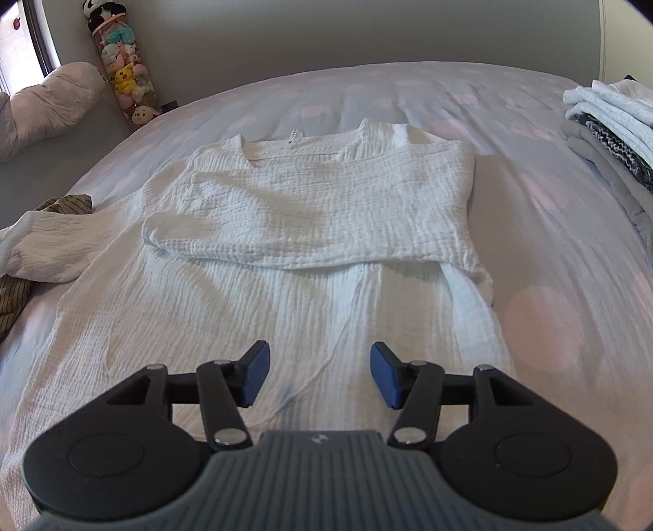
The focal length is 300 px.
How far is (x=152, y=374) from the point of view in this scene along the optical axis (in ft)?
0.265

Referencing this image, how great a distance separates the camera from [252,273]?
0.250 meters

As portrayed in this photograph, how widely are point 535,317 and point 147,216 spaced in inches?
17.29

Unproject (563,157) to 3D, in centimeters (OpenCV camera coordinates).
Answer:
(32.4, -15.7, 29.3)

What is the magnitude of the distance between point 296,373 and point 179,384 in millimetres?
104

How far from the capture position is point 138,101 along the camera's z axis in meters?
1.490

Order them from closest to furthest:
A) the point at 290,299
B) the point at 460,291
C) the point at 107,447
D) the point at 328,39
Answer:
the point at 107,447, the point at 460,291, the point at 290,299, the point at 328,39

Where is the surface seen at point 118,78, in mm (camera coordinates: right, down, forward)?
(-1267, -1224, 1301)

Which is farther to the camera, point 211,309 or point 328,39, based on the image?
point 328,39

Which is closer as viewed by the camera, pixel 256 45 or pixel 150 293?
pixel 150 293

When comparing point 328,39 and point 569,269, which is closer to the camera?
point 569,269

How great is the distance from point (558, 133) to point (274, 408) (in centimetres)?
53.6

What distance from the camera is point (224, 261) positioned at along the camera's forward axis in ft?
0.868

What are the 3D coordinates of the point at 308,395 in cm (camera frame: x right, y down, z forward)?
(-0.8, 7.0, 16.9)

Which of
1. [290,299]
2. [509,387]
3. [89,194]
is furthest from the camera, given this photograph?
[89,194]

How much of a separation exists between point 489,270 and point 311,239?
0.469ft

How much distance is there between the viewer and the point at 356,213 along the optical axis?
0.269m

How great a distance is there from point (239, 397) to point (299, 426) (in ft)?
0.261

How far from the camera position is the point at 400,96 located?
513 millimetres

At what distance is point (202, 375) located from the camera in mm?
84

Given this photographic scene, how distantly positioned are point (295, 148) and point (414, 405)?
0.397 metres

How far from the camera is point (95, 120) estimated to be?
52.06 inches

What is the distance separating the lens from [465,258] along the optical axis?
7.50 inches
